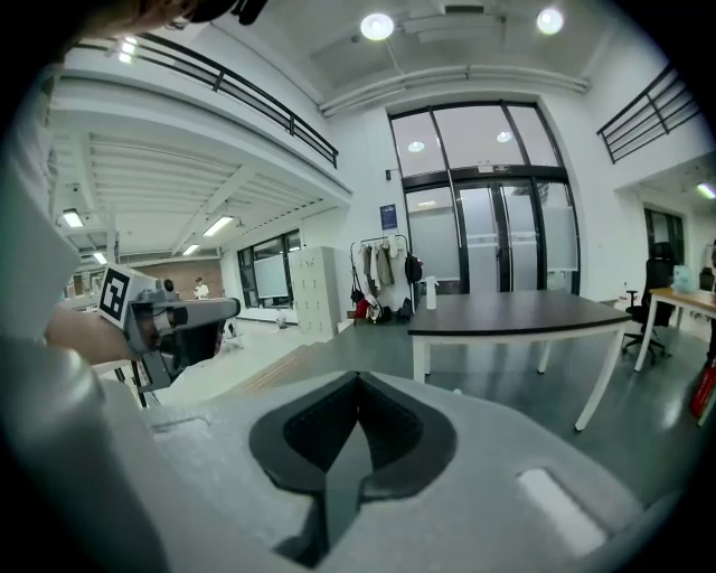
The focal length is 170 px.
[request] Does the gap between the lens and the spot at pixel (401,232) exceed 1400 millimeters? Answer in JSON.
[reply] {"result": true}
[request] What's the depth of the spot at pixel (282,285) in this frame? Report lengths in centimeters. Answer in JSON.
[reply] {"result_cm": 460.1}
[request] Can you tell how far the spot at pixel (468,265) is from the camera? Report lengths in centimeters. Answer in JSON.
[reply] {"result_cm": 280.2}
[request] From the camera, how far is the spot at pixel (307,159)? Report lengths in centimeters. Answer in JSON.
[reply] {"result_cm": 189.8}
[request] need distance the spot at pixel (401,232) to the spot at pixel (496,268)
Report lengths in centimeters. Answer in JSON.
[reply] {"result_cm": 189.0}
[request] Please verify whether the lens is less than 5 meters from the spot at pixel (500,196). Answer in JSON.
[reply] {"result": true}
